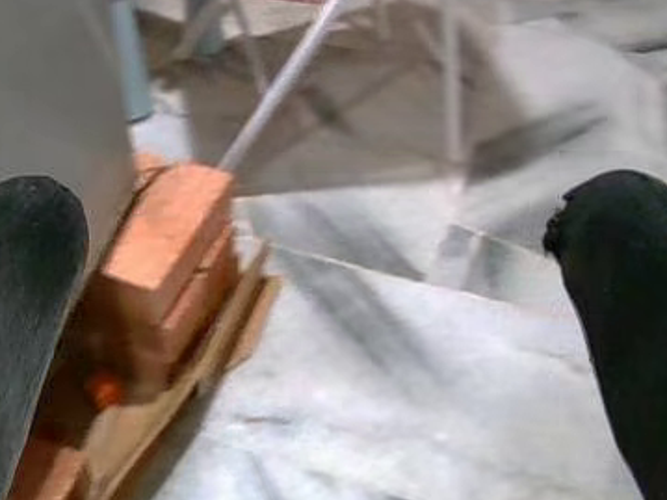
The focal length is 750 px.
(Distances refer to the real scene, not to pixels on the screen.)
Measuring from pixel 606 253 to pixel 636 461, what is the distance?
0.077ft

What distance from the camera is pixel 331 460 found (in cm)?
91.3

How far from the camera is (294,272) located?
3.592ft

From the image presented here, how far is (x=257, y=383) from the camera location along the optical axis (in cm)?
96.8

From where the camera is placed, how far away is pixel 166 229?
0.87 metres

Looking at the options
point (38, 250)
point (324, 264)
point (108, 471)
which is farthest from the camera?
point (324, 264)

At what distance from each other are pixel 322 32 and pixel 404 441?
540mm

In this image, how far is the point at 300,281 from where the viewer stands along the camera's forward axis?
3.560 ft

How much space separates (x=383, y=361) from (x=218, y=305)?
226mm

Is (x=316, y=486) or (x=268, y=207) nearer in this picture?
(x=316, y=486)

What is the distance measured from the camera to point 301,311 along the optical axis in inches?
41.33

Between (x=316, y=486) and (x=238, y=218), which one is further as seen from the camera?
(x=238, y=218)

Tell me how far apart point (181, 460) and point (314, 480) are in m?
0.16

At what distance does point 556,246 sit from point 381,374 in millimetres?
898

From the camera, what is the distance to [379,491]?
895 millimetres

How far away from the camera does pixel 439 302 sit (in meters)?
1.08

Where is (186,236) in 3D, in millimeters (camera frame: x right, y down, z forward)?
(-171, -15, 866)

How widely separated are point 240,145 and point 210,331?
0.988ft

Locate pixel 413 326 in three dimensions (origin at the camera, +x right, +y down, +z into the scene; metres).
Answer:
(0.104, 0.101, 1.050)

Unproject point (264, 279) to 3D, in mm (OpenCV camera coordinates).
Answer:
(-100, 41, 1080)

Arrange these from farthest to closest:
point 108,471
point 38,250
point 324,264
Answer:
point 324,264 > point 108,471 > point 38,250

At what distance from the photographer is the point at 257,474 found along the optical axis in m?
0.89

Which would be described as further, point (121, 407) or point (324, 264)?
point (324, 264)
